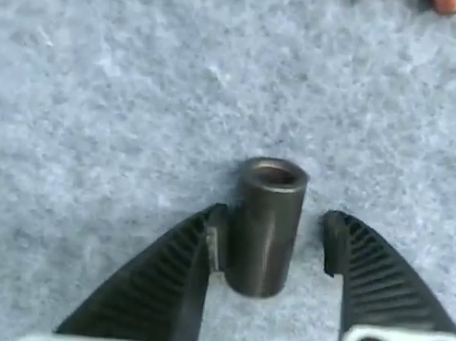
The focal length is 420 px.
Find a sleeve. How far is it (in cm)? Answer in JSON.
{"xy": [267, 221], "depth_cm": 10.1}
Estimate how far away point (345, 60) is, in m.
0.100
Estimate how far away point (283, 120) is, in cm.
10.6
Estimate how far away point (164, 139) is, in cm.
10.8
